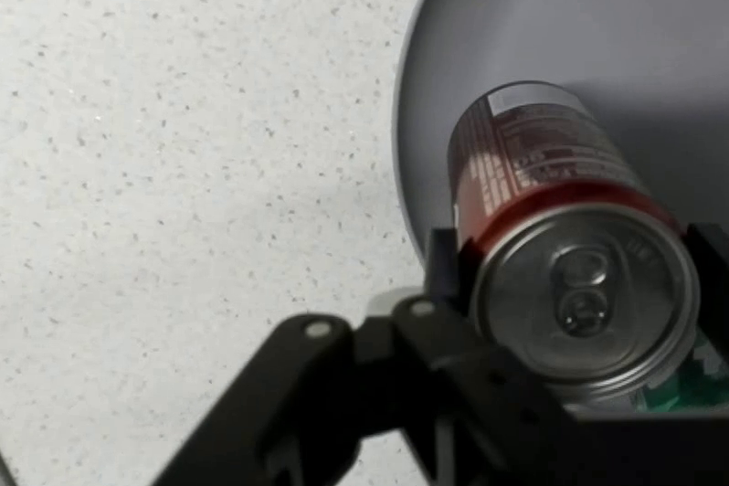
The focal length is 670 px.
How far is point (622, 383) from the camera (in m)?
0.158
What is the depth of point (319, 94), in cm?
26.7
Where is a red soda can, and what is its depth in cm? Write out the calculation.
Position in the image: (577, 262)
Edge pixels: (473, 279), (655, 201)
Apparent size = √((655 - 473)² + (279 - 201)²) = 198 px
Actual size ≈ 4.4 cm
Distance from the camera = focal length × actual size / apparent size = 670 × 4.4 / 198 = 14.9 cm
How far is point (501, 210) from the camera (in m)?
0.152
